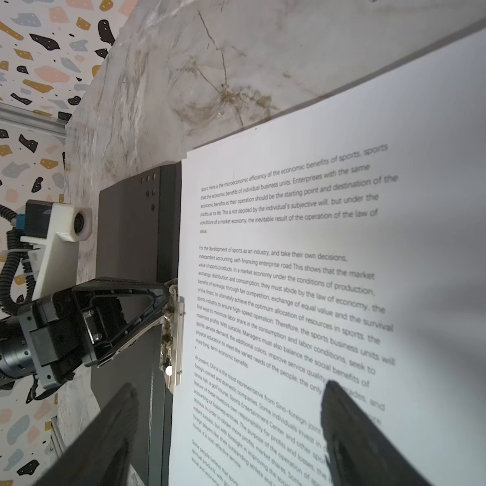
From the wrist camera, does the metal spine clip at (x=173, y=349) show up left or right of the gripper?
Left
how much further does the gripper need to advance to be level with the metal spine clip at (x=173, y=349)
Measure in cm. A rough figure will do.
Approx. 12 cm
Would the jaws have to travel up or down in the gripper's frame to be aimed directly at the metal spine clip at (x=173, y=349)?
Down
